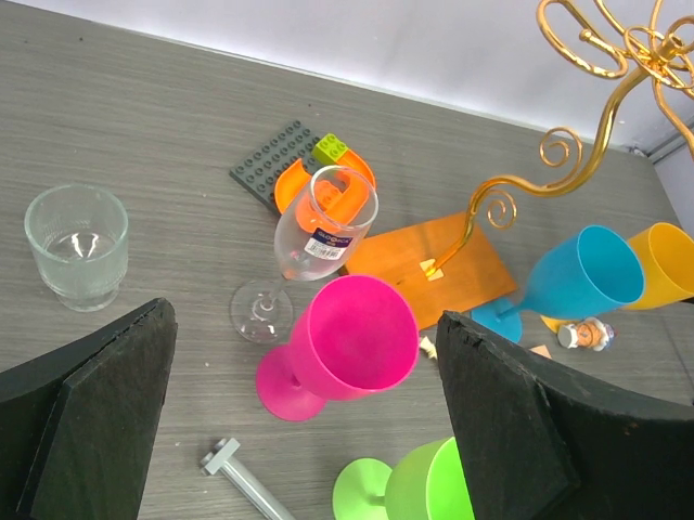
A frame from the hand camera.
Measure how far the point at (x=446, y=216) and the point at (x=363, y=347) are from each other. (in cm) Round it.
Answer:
My estimate is 31 centimetres.
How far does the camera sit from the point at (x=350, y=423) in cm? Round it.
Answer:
Depth: 46 centimetres.
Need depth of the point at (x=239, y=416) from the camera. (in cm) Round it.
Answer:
Depth: 42 centimetres.
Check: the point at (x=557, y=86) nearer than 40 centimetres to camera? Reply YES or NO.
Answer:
NO
